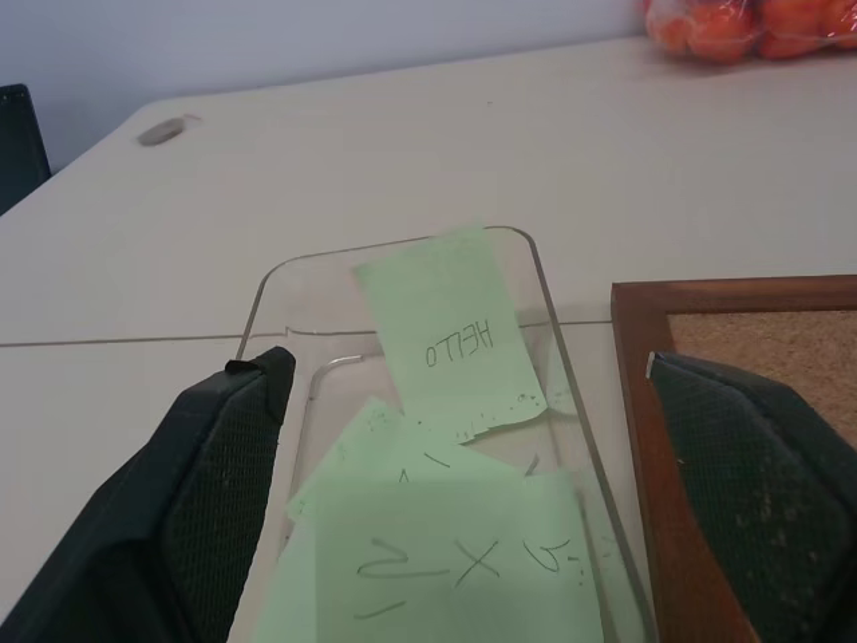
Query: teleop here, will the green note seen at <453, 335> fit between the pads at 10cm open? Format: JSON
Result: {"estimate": true}
